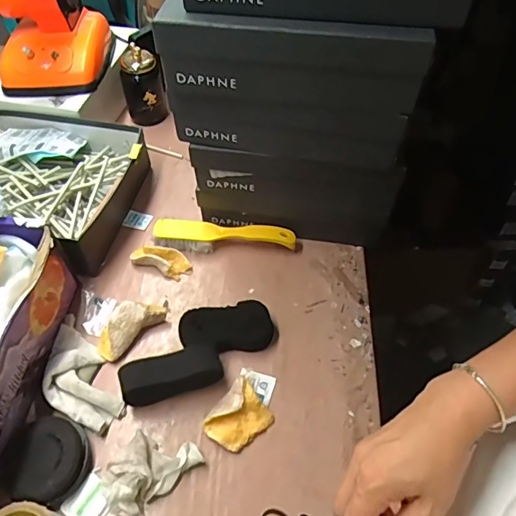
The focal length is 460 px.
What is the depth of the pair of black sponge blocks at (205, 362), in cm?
61.0
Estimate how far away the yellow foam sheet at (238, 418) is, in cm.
57.0
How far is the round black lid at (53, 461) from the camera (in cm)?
53.9
